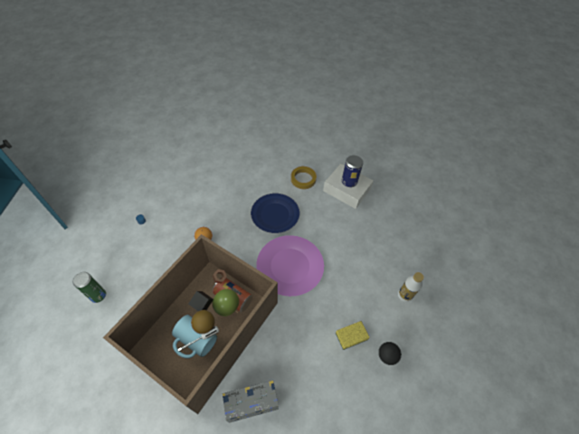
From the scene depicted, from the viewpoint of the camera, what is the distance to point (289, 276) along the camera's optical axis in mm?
1295

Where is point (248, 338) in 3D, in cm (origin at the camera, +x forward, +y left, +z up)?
(112.6, 12.6, -37.2)

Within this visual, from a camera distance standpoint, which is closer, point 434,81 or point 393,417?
point 393,417

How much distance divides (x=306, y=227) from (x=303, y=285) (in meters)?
0.25

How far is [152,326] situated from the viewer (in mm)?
1182

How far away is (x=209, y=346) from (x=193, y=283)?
0.752 feet

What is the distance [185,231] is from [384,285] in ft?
2.49

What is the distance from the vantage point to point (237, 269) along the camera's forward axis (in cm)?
120.2

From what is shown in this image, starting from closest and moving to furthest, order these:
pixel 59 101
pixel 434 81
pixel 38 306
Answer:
pixel 38 306
pixel 59 101
pixel 434 81

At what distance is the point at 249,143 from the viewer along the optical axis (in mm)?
1666

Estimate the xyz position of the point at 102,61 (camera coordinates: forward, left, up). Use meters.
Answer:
(1.985, 1.008, 0.842)

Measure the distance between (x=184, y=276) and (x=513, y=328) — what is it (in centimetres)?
110.0

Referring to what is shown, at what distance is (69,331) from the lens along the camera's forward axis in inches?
46.06

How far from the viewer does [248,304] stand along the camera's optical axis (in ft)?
3.97

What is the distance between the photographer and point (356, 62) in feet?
6.70

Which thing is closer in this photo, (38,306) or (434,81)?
(38,306)

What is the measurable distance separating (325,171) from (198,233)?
604mm

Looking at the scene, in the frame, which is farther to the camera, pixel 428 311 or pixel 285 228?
pixel 285 228

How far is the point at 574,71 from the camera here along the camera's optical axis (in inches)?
80.84

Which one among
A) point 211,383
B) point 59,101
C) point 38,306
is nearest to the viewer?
point 211,383

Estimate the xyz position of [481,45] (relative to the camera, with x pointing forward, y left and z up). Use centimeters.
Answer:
(217.8, -113.8, 101.5)

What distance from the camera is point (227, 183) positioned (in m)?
1.53

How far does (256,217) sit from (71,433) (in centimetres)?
86.4
